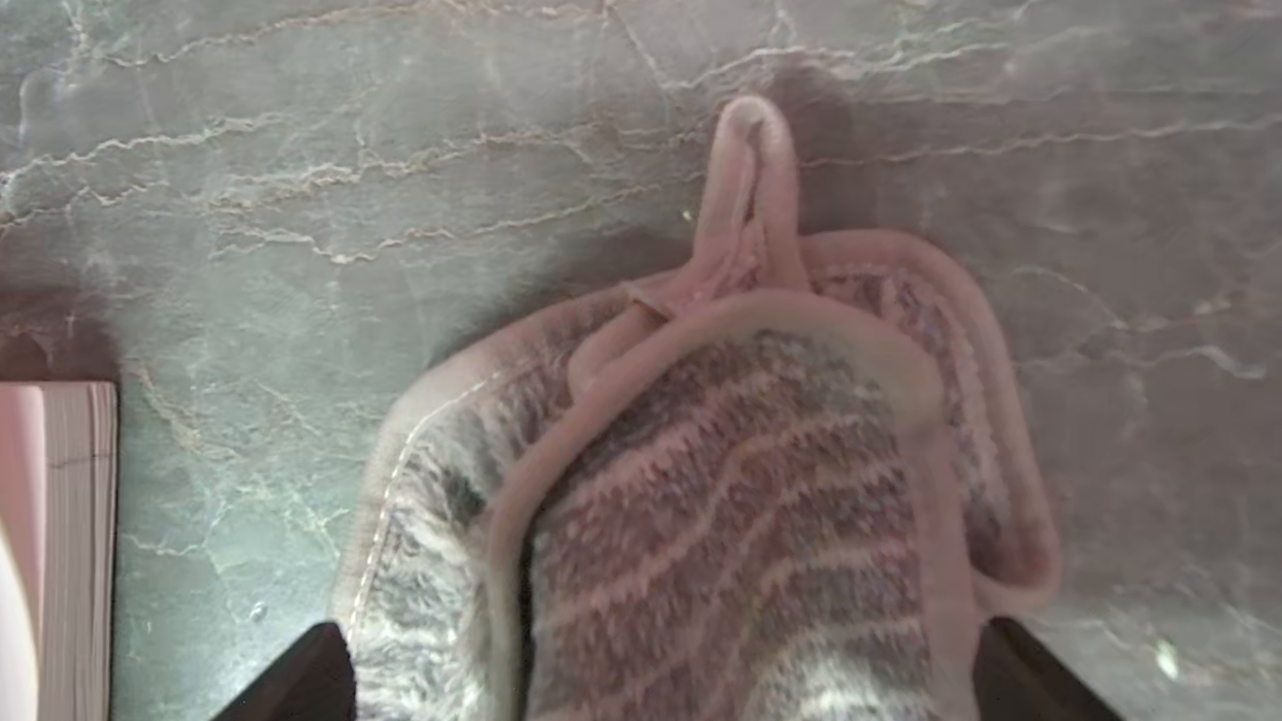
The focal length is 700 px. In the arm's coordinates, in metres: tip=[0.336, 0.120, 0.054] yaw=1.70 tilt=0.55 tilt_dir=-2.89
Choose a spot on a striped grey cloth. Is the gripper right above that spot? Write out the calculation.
Striped grey cloth: pixel (699, 522)
Going straight down, the gripper lands at: (668, 637)
Error right in the picture ≈ 0.005 m
Error up in the picture ≈ 0.015 m
Picture right, in the arm's axes = (cos(yaw), sin(yaw)) = (cos(1.70), sin(1.70)) = (-0.129, 0.992)
Picture up, in the arm's axes = (-sin(yaw), cos(yaw)) = (-0.992, -0.129)
Move = error right × picture right + error up × picture up = 0.005 × (-0.129, 0.992) + 0.015 × (-0.992, -0.129) = (-0.016, 0.003) m
Target = tip + move = (0.336, 0.120) + (-0.016, 0.003) = (0.320, 0.123) m
Length of the move = √((-0.016)² + 0.003²) = 0.016 m
Lined up (within 0.02 m)? 0.016 < 0.02, so yes
